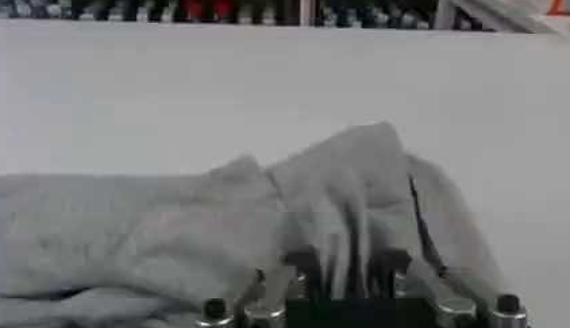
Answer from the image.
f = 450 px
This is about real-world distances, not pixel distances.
Pixel (156, 120) and pixel (173, 184) are 9.7 cm apart.
The distance between the lens and the shirt @ (101, 234) is 25.9 cm.
Relative to the camera, pixel (173, 184) sits at a depth of 29.7 cm.
Of the two, pixel (128, 158) and pixel (292, 220), the one nearest the camera is pixel (292, 220).
Taking depth into account, the shirt @ (101, 234) and pixel (128, 158) are 8.2 cm apart.
Pixel (156, 120) has a depth from the camera of 37.5 cm.
